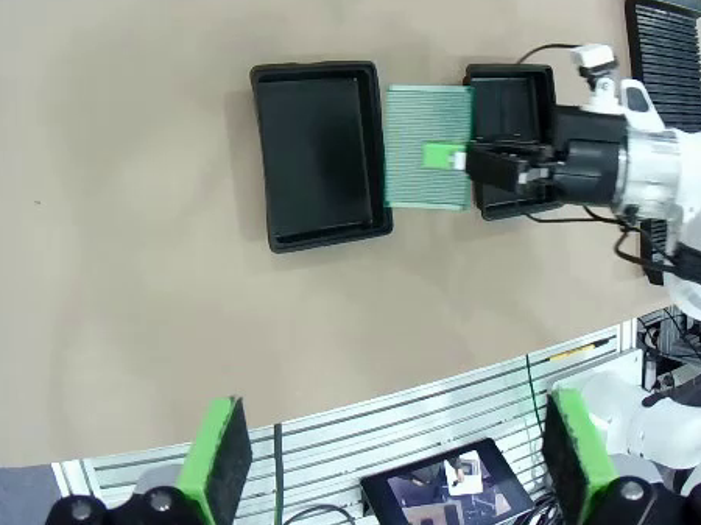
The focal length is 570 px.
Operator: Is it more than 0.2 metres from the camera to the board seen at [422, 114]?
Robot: Yes
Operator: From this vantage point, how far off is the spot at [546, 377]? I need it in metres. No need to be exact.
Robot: 0.94 metres
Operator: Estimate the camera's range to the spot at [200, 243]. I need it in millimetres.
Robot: 567 millimetres
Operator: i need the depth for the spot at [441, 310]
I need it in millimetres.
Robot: 685 millimetres
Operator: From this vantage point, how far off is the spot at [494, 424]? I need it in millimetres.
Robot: 914 millimetres
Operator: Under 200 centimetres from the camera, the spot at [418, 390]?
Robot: Yes
